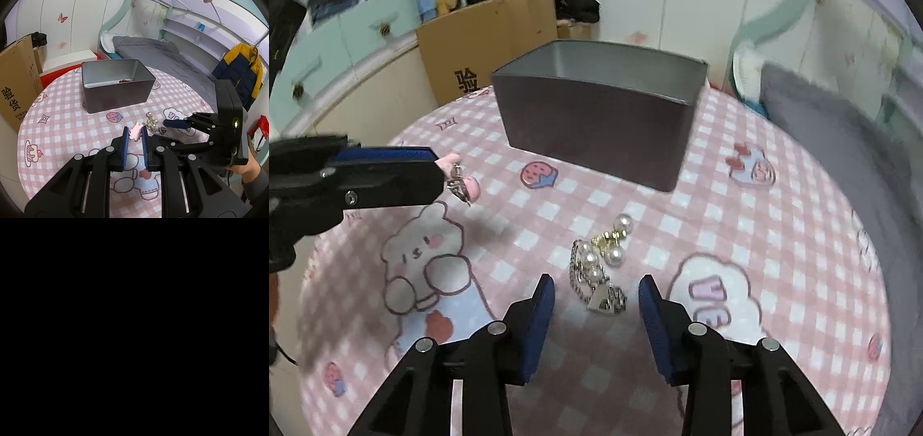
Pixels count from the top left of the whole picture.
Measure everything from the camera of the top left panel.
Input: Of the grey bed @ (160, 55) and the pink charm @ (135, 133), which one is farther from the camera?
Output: The grey bed.
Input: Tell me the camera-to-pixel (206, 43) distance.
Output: 1054mm.
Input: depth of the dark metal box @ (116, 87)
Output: 174mm.
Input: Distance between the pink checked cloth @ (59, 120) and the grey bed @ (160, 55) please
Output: 1164mm.
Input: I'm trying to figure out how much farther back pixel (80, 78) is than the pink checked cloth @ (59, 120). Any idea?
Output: 93mm.
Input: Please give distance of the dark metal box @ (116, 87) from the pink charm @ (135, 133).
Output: 88mm.
